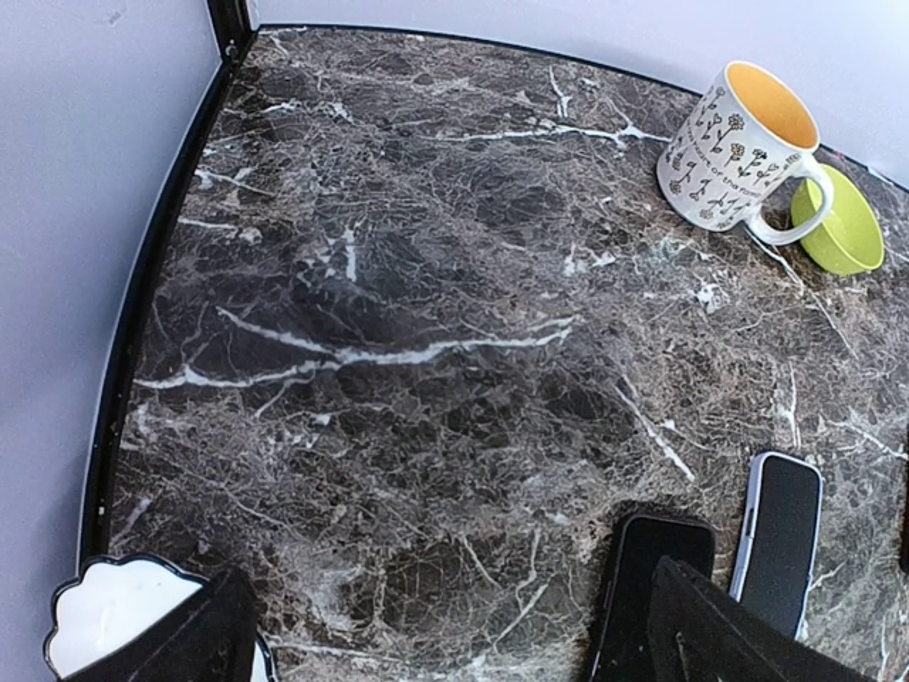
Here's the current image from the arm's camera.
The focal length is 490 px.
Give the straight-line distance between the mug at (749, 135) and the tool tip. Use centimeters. ~32.0 cm
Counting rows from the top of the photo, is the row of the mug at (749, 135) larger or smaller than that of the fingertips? Smaller
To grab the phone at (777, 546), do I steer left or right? Right
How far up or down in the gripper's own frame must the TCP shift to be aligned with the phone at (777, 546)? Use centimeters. 15.1 cm down
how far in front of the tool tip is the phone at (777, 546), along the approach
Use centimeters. ~12.3 cm
